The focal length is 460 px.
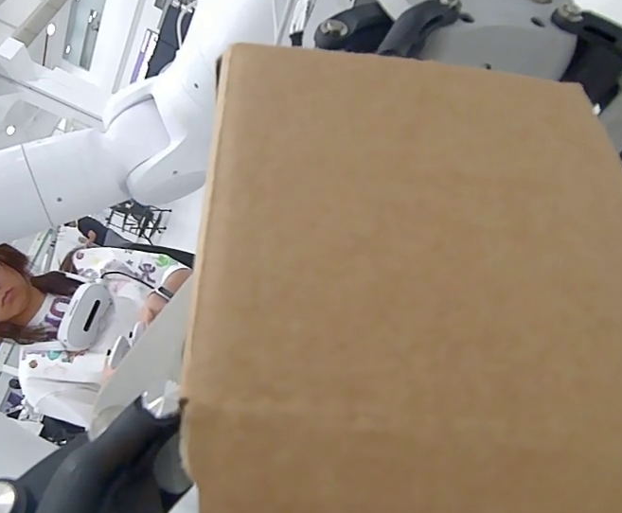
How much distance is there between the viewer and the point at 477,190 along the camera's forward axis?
0.088 metres

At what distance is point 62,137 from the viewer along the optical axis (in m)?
0.422

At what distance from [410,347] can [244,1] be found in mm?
315

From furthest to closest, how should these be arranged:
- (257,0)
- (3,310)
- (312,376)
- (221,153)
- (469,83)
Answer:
1. (3,310)
2. (257,0)
3. (469,83)
4. (221,153)
5. (312,376)

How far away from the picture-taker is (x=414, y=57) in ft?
0.508

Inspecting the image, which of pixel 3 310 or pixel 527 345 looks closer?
pixel 527 345

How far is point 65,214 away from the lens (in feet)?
1.421

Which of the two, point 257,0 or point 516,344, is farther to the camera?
point 257,0

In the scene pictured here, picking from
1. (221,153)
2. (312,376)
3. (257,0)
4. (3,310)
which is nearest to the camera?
(312,376)

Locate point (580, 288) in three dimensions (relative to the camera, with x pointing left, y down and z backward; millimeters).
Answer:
(-44, 5, -79)

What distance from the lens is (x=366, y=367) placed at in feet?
0.205

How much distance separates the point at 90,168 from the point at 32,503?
0.428 metres

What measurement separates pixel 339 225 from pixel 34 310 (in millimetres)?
1058

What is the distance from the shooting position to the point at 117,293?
0.958m

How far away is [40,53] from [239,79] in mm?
7016

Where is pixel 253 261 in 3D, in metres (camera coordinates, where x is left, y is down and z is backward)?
(0.009, 0.001, -0.068)

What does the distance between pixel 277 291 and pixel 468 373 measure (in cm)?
2.9

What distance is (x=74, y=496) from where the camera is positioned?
60 mm

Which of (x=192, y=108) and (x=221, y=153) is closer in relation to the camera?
(x=221, y=153)

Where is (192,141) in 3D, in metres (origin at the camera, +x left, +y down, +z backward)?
(0.114, -0.112, -0.423)

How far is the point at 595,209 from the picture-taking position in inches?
3.52

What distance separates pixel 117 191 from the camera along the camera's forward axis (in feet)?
1.489

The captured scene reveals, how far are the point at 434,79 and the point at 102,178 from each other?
411 mm
